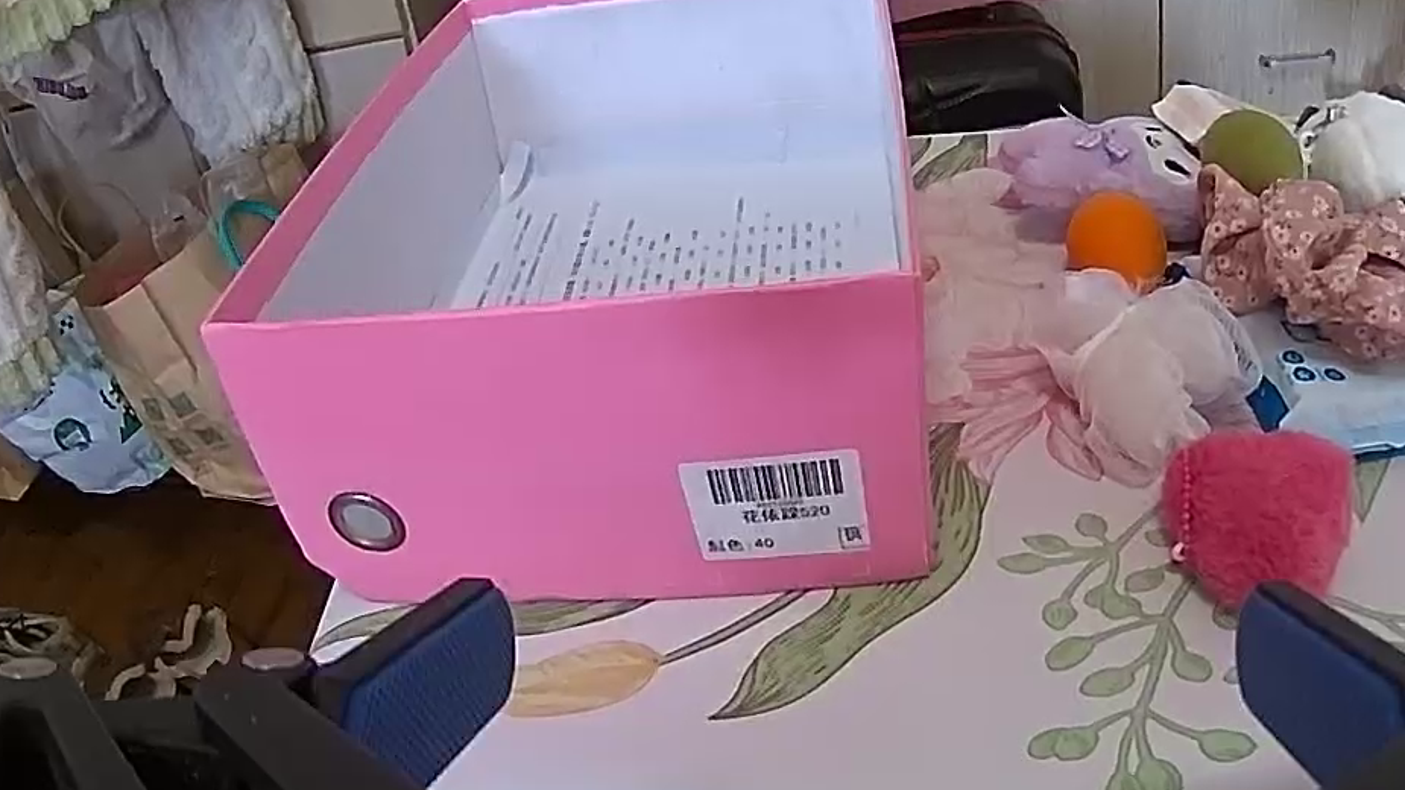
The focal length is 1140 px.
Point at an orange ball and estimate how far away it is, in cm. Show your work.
Pixel: (1117, 234)
Opposite edges: (1070, 222), (1167, 252)
Apparent span = sqrt((1167 - 1070)^2 + (252 - 222)^2) = 102 px
Actual span: about 4.1 cm
Distance from the camera = focal length * actual span / apparent span = 1140 * 4.1 / 102 = 45.8 cm
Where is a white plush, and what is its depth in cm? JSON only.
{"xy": [1369, 145], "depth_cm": 42.5}
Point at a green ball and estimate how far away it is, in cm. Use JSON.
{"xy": [1250, 145], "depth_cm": 43.0}
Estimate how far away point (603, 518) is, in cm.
32.0
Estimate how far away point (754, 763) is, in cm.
28.7
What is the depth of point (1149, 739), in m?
0.281
